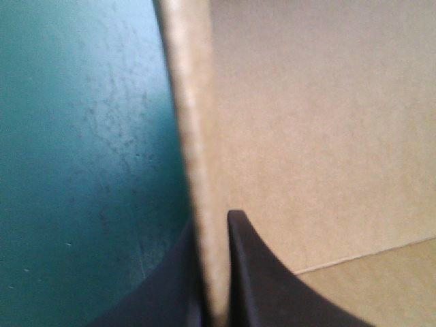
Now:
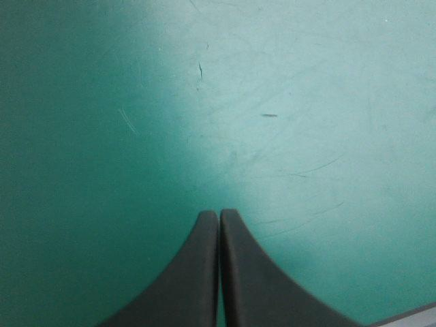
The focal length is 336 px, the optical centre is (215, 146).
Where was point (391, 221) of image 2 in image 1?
out of view
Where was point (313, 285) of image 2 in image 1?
out of view
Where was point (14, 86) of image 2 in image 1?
out of view
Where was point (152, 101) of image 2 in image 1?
out of view
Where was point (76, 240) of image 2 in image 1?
out of view
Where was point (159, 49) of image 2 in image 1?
out of view
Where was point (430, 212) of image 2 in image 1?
out of view
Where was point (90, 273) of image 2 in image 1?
out of view
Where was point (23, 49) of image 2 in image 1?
out of view
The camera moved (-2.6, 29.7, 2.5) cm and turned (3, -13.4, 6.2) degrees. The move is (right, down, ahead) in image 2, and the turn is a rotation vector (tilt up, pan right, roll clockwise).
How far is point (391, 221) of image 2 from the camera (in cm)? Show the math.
Same point in image 1: out of view, so can't triangulate
Depth ≈ 18.9 cm
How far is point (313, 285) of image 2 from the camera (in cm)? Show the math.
Same point in image 1: out of view, so can't triangulate
Depth ≈ 18.6 cm
